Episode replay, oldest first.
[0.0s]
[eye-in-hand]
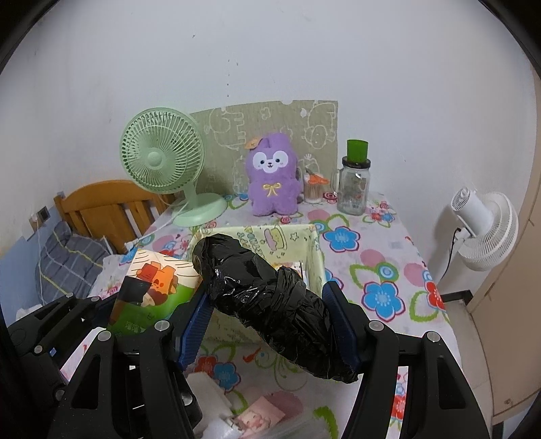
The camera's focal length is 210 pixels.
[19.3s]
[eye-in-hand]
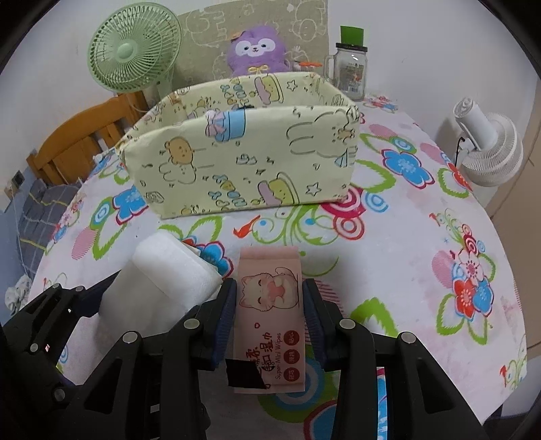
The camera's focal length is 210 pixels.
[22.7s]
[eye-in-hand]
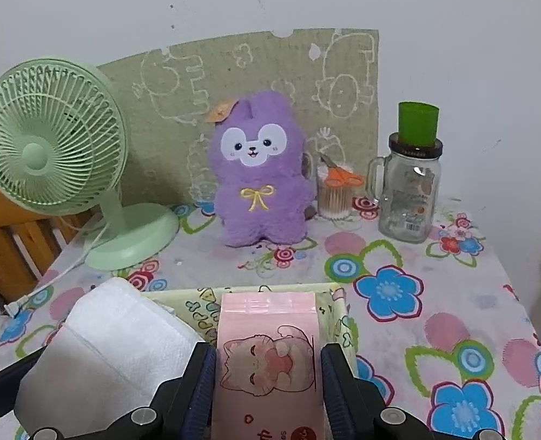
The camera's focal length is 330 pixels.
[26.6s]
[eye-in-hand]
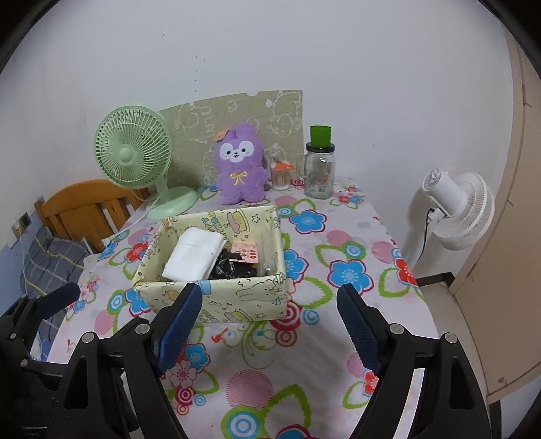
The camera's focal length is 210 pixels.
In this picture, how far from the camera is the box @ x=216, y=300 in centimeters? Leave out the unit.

23.3

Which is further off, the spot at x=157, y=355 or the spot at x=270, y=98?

spot at x=270, y=98

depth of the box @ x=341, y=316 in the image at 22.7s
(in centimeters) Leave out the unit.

22.1

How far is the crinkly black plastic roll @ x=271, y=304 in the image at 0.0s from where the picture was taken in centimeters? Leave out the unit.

9.2

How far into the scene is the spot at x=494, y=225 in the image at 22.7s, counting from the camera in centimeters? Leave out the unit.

55.7

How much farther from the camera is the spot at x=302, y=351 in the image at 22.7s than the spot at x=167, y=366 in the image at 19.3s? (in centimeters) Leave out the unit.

6.2

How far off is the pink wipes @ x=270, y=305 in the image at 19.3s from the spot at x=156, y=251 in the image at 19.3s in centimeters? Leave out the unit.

8.1

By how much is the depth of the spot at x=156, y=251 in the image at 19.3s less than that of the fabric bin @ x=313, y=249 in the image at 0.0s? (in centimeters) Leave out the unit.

16.3

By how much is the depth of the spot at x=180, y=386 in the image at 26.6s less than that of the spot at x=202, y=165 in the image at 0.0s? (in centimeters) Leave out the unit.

24.4

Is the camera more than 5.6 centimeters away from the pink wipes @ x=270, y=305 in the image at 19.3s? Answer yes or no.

yes

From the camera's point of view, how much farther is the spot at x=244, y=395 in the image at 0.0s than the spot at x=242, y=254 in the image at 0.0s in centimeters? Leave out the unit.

9.1

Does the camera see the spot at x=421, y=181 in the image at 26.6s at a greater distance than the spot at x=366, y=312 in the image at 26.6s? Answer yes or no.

yes

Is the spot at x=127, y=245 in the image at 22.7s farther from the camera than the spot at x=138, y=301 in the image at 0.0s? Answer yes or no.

yes

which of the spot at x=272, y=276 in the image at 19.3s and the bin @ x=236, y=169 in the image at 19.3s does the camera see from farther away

bin @ x=236, y=169 in the image at 19.3s

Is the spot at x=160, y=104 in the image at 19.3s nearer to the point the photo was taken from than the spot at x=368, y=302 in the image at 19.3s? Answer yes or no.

no

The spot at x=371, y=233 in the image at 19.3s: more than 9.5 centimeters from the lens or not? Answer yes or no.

yes

